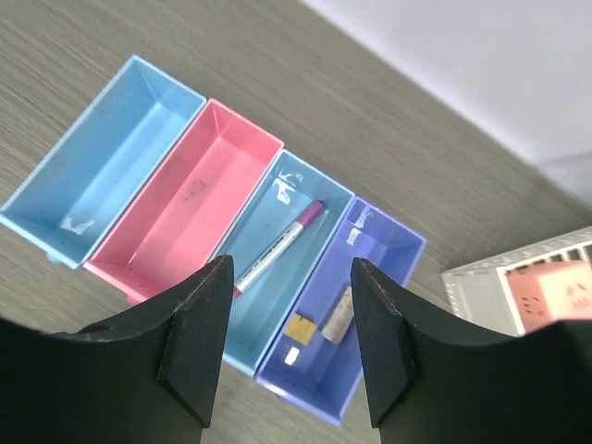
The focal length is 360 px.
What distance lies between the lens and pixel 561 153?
15.96 inches

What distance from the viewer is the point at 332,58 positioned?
41.3cm

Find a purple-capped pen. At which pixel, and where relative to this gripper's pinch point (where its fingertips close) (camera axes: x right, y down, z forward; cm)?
(278, 245), offset (-1.5, 0.5, 20.2)

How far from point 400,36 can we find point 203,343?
0.405 m

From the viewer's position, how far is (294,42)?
0.409 m

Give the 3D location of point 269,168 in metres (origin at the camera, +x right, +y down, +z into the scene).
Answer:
(-0.023, -0.044, 0.301)

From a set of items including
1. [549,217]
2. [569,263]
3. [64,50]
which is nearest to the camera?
[569,263]

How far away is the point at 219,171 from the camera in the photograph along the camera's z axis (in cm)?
36.4

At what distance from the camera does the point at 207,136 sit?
1.131 ft

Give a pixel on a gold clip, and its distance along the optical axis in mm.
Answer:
[298,326], 335 mm

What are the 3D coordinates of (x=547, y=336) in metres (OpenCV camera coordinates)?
(0.027, 0.012, 0.038)

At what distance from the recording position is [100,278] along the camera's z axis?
333 mm

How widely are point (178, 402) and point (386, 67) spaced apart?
42.7 centimetres

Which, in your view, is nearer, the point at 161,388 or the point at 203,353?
the point at 161,388

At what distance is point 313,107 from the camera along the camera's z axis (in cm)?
39.8

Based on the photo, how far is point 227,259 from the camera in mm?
138

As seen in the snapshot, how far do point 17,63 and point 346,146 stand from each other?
1.124ft

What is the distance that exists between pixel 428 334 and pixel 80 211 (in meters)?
0.354

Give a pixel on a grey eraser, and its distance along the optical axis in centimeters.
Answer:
(339,314), 34.5 centimeters

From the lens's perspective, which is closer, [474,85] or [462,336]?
[462,336]

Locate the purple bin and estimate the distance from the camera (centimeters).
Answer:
(378, 249), 37.6 centimeters
